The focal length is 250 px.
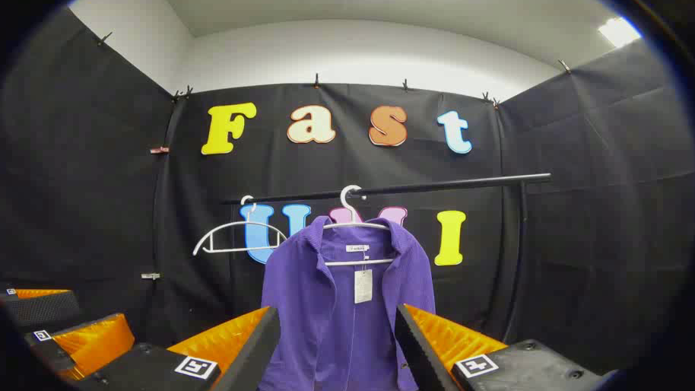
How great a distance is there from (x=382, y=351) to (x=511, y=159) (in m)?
1.278

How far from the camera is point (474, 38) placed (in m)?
1.639

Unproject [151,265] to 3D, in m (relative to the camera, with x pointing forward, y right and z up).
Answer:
(0.905, -1.000, -0.405)

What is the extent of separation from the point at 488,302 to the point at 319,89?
1601 millimetres

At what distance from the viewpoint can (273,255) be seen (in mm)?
479

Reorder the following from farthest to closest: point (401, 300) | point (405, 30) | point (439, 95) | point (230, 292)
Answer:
point (405, 30) > point (439, 95) > point (230, 292) > point (401, 300)

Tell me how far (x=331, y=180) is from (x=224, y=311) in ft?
3.046

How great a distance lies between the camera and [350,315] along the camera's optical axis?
534 millimetres

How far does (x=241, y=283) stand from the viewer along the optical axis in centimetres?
102.3

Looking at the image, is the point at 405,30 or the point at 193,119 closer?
the point at 193,119

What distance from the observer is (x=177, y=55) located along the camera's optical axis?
131.2 cm

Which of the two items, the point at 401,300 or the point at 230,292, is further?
the point at 230,292

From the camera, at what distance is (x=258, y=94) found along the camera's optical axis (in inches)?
44.94

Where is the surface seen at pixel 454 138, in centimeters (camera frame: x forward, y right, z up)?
(119.2, 57.6, 34.4)

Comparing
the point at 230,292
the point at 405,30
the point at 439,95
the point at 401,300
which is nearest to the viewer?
the point at 401,300

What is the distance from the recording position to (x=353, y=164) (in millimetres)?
1127

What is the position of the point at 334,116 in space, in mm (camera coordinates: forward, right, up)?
(1161, -63, 446)

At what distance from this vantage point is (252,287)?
3.361 ft

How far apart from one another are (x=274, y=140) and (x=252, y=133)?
0.414 feet

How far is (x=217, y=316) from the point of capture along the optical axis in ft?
3.212

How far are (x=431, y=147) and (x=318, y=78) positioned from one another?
2.494 ft

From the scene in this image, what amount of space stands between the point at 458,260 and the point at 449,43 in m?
1.940

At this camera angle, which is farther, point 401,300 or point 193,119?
point 193,119
